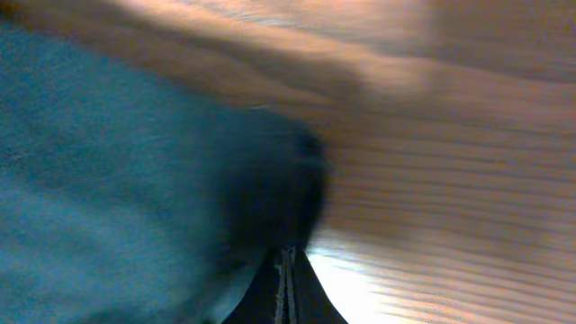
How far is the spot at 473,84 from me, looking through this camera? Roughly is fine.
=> 10 cm
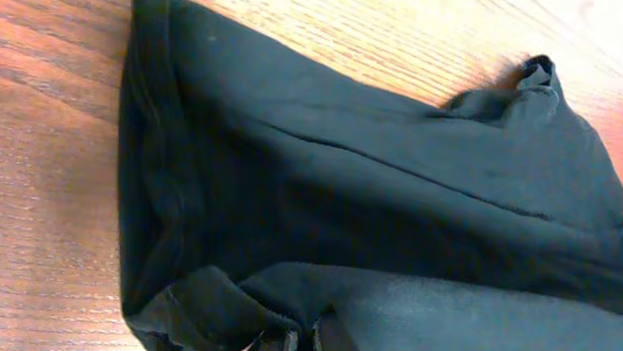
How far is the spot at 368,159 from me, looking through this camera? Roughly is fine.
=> 24 cm
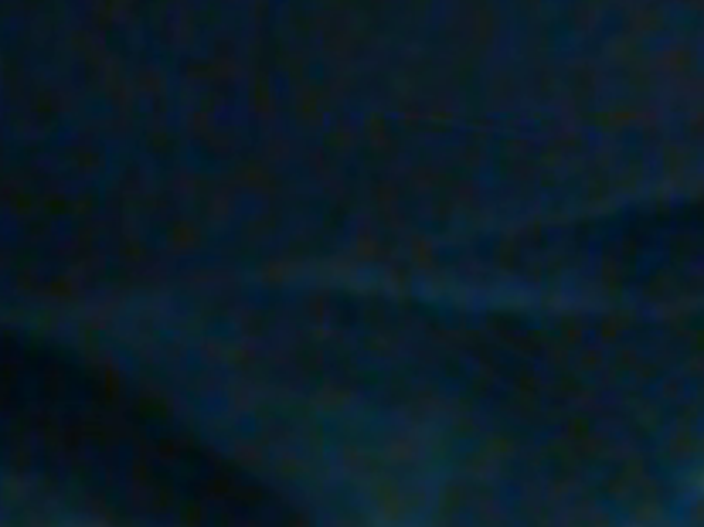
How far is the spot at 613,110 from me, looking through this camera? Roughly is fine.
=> 9 cm
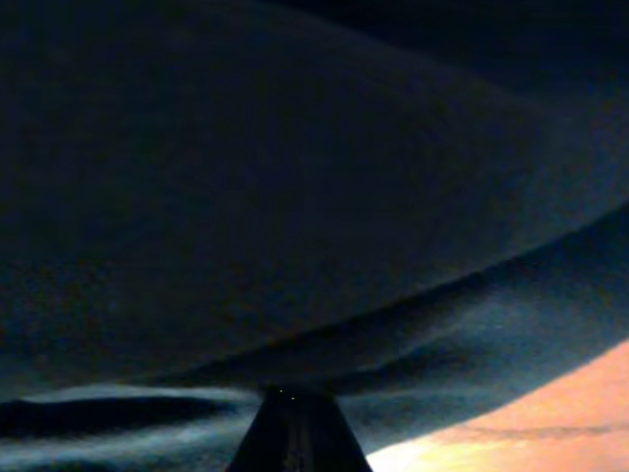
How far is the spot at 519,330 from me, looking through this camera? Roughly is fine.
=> 9 cm
